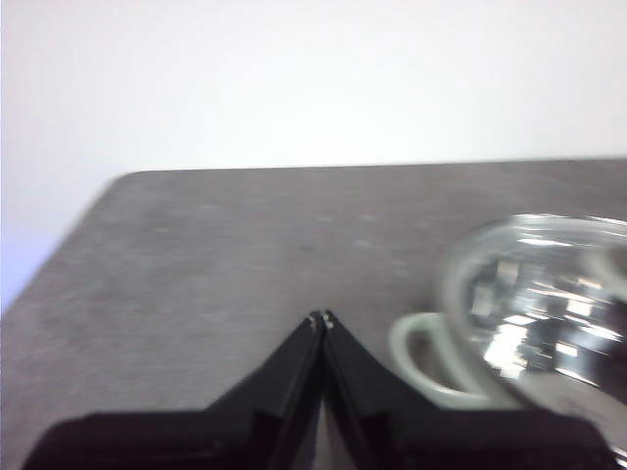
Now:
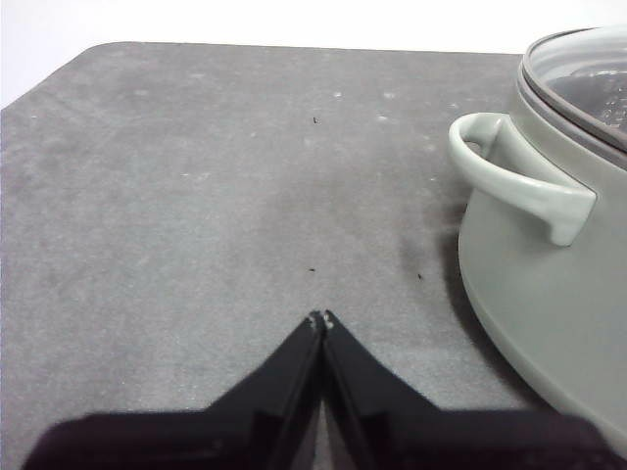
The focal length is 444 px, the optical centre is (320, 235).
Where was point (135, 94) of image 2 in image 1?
[157, 230]
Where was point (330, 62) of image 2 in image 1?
[318, 183]
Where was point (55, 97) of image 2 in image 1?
[92, 239]
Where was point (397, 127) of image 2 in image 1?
[373, 253]
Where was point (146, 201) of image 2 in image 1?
[172, 343]
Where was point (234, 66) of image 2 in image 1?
[237, 193]
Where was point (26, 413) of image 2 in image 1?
out of view
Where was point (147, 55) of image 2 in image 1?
[163, 185]
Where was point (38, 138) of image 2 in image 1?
[81, 284]
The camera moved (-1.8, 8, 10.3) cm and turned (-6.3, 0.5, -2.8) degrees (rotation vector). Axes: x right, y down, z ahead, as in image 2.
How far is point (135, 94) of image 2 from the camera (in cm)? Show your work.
Same point in image 1: (157, 230)
Lens distortion: small
Corrected for the turn = (157, 230) rotated by (6.3, -0.5, 2.8) degrees = (153, 173)
Parallax in y = 173 - 94 = 79 px
Pixels from centre = 173 - 235 = -62 px
Depth = (focal length × move down - pixels from centre × move ahead) / parallax = (444 × 8 - (-62) × 10.3) / 79 = (3552 - (-638.6)) / 79 = 4190.6 / 79 = 53.0 cm
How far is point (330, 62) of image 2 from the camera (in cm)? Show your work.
Same point in image 1: (318, 183)
Lens distortion: small
Corrected for the turn = (318, 183) rotated by (6.3, -0.5, 2.8) degrees = (318, 133)
Parallax in y = 133 - 62 = 71 px
Pixels from centre = 133 - 235 = -102 px
Depth = (focal length × move down - pixels from centre × move ahead) / parallax = (444 × 8 - (-102) × 10.3) / 71 = (3552 - (-1050.6)) / 71 = 4602.6 / 71 = 64.8 cm
